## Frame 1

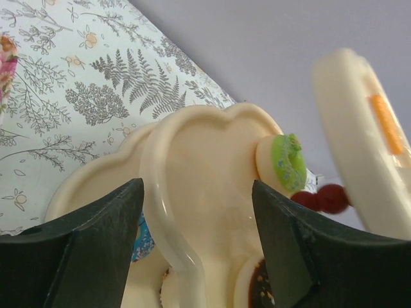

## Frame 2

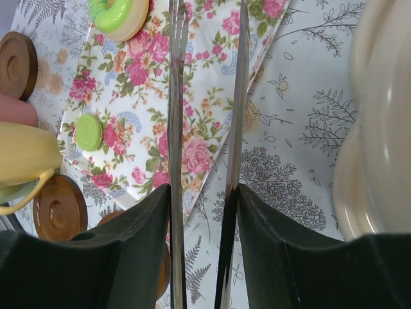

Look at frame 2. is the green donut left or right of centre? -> left
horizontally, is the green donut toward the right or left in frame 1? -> right
